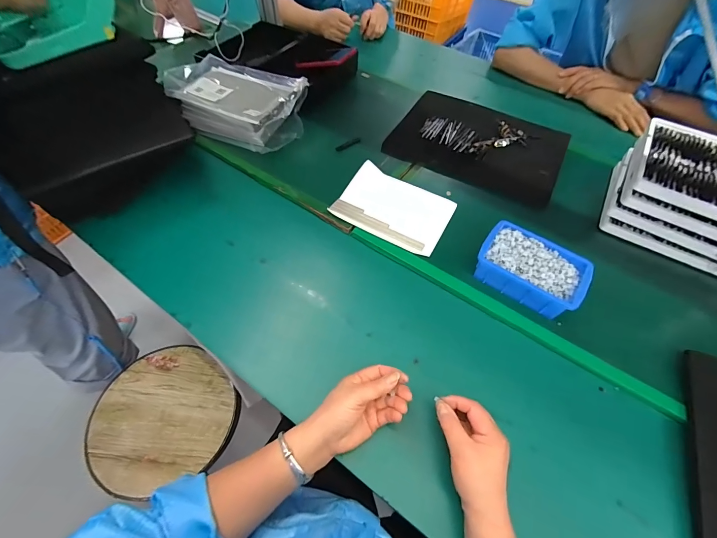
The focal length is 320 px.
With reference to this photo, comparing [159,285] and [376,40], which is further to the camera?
[376,40]

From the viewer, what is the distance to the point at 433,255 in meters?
0.540

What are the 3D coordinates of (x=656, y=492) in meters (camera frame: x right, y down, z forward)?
(0.352, 0.263, 0.380)

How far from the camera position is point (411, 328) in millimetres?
538

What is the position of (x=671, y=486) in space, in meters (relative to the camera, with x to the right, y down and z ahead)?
(0.371, 0.259, 0.383)

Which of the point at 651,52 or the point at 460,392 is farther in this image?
the point at 651,52

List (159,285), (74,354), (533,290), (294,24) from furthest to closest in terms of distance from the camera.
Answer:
(294,24)
(74,354)
(159,285)
(533,290)

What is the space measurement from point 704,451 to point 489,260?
32.4 centimetres

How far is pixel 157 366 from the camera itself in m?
0.704

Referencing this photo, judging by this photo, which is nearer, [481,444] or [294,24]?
[481,444]

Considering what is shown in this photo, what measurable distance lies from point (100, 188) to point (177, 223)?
13.4 cm

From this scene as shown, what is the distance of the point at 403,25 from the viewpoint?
5.693 ft

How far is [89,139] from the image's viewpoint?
1.853 ft

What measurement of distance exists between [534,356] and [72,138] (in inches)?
32.82

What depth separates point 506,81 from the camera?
928 mm

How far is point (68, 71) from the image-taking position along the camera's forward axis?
0.499m

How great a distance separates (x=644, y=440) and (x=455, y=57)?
3.417 ft

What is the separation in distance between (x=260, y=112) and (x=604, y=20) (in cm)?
85.4

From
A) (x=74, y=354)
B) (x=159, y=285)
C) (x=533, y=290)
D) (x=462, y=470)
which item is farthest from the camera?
(x=74, y=354)

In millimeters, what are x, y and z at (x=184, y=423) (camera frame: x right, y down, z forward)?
(-354, 313, 655)

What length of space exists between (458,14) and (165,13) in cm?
150.1

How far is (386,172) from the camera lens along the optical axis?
652mm

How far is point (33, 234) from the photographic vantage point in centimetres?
53.0
